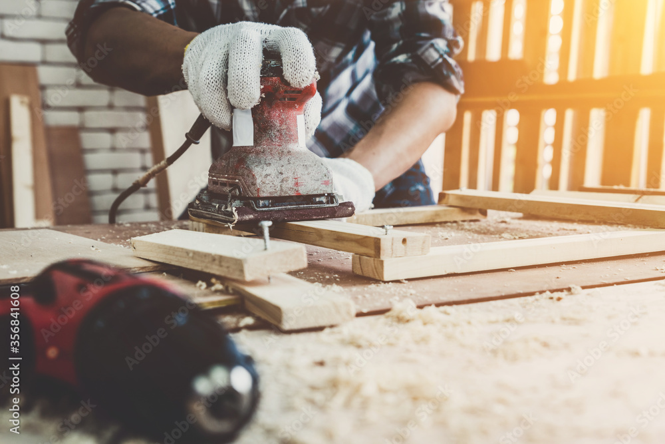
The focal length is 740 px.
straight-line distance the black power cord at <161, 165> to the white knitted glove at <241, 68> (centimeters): 23.8
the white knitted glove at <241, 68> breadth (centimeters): 10.2
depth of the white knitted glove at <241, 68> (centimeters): 67.8
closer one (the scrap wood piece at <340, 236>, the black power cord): scrap wood piece
